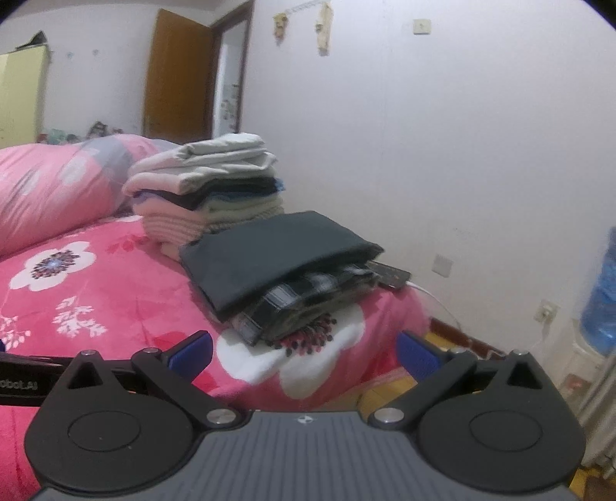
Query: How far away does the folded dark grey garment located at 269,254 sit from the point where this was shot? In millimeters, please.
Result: 398 millimeters
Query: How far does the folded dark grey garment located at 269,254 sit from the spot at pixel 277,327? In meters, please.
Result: 0.104 meters
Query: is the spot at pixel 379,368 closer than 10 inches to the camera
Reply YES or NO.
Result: NO
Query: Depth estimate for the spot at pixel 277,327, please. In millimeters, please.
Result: 350 millimeters
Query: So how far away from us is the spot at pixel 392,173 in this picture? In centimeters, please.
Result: 120.4 centimeters
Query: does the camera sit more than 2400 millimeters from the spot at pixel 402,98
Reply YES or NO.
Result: NO
